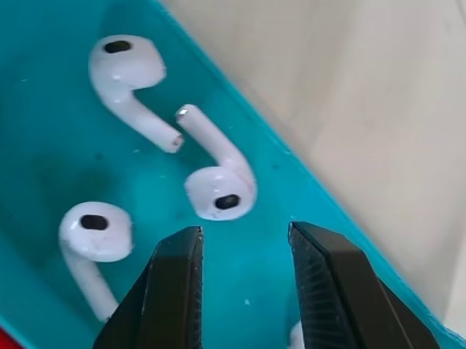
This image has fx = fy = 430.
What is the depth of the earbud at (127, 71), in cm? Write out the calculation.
Real size ≈ 2.8 cm
Opposite edges: (118, 35), (144, 136)
Size in pixels = √((144 − 118)² + (136 − 35)²) = 104 px
Distance from the camera = focal length × real size ÷ size in pixels = 430 × 2.8 ÷ 104 = 11.6 cm
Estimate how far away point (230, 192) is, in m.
0.118
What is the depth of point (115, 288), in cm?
12.6
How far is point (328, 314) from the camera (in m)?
0.070
